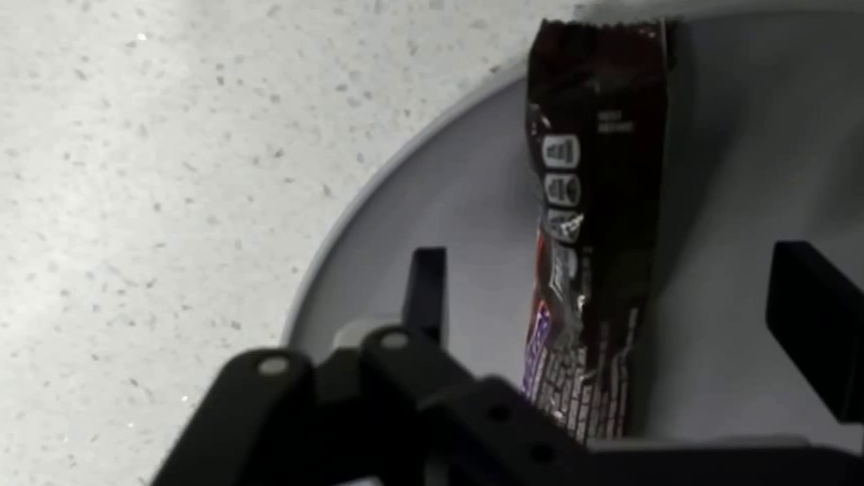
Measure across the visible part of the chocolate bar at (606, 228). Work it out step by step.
Actual size ≈ 2.6 cm
Edges: (540, 222), (658, 233)
Size in pixels = √((658 - 540)² + (233 - 222)²) = 119 px
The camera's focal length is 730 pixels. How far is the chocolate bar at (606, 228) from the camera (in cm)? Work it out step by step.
Depth = focal length × actual size / size in pixels = 730 × 2.6 / 119 = 15.9 cm
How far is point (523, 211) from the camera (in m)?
0.194
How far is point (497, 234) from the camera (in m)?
0.197
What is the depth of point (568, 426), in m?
0.179
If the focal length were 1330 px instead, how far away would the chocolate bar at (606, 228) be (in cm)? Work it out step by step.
Depth = focal length × actual size / size in pixels = 1330 × 2.6 / 119 = 29.1 cm
